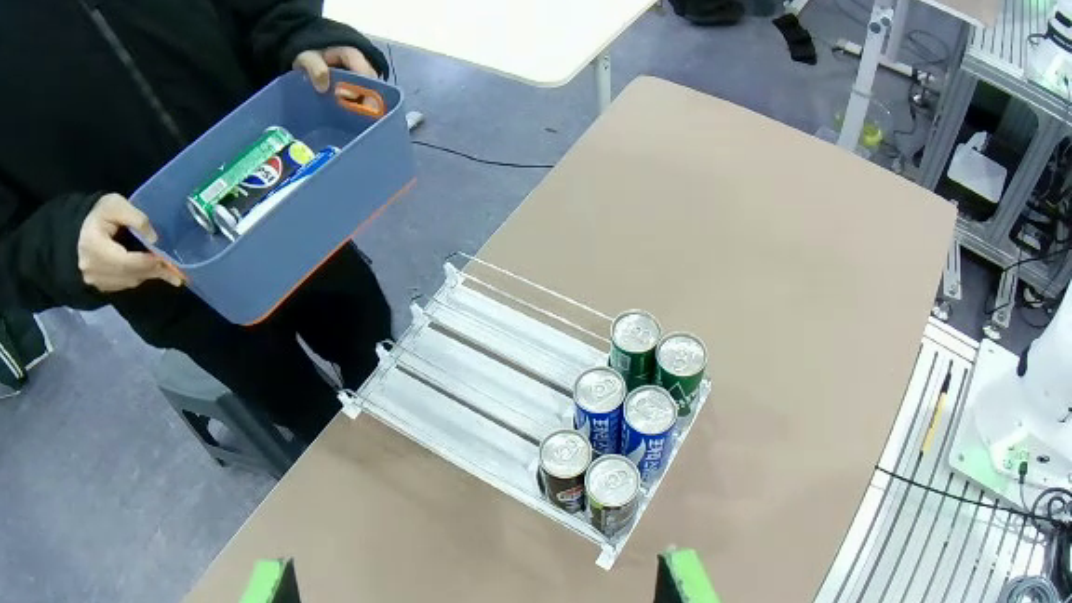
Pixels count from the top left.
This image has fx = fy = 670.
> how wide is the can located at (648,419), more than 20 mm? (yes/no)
yes
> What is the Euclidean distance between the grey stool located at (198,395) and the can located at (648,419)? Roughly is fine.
around 1182 mm
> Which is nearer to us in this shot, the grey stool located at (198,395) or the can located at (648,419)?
the can
